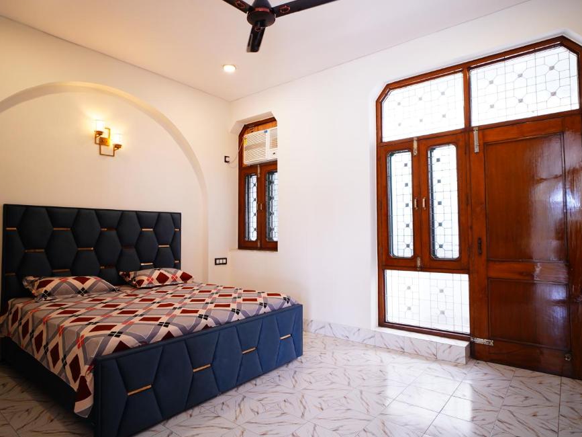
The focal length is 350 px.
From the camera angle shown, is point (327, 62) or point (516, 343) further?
point (327, 62)

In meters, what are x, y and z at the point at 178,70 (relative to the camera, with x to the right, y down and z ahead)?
(-1.39, -1.81, 4.28)

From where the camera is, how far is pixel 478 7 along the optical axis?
3149 mm

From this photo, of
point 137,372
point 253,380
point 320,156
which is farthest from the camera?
point 320,156

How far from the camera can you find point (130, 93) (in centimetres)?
408

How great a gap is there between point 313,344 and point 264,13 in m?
3.17

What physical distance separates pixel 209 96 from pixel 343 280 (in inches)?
126

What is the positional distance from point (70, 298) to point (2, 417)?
41.0 inches

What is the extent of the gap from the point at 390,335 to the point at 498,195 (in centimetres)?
171

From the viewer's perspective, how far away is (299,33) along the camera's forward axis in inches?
137

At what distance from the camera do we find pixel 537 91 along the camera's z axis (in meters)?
3.15

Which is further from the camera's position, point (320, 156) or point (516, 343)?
point (320, 156)

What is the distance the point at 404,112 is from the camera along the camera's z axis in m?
3.91

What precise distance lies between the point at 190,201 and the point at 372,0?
323 centimetres

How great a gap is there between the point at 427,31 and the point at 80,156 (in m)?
3.83

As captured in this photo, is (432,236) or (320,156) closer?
(432,236)

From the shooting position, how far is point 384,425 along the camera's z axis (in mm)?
2220

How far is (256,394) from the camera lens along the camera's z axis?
2624 millimetres

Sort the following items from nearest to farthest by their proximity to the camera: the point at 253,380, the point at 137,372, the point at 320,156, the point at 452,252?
1. the point at 137,372
2. the point at 253,380
3. the point at 452,252
4. the point at 320,156

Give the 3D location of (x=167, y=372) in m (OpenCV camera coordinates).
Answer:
(-0.79, 0.98, 2.22)

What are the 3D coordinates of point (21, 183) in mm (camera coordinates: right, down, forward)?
(-2610, -341, 3316)

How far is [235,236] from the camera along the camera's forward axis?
538cm

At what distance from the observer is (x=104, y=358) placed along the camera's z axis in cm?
192
